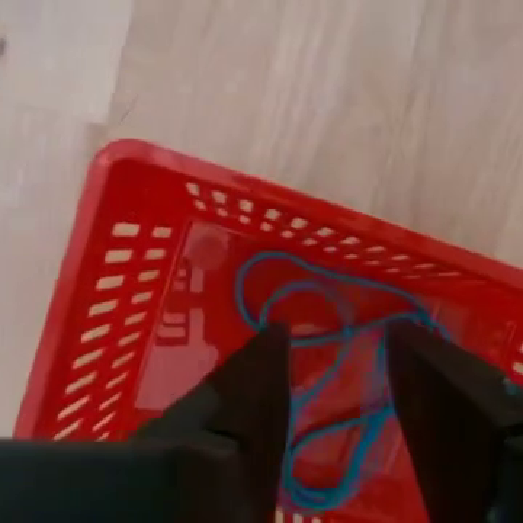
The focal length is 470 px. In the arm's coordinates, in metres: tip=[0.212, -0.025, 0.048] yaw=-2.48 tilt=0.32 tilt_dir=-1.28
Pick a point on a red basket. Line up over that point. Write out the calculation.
Red basket: at (116, 262)
Going straight down, the gripper lands at: (306, 313)
Gap right in the picture ≈ -0.053 m
Gap up in the picture ≈ 0.020 m
Picture right, in the arm's axes = (cos(yaw), sin(yaw)) = (cos(-2.48), sin(-2.48)) = (-0.789, -0.614)
Picture up, in the arm's axes = (-sin(yaw), cos(yaw)) = (0.614, -0.789)
Move = gap right × picture right + gap up × picture up = -0.053 × (-0.789, -0.614) + 0.020 × (0.614, -0.789) = (0.054, 0.017) m
New position = tip + move = (0.212, -0.025) + (0.054, 0.017) = (0.266, -0.008) m
Length of the move = √(0.054² + 0.017²) = 0.057 m
Lined up already (within 0.02 m)? 0.057 ≥ 0.02, so no
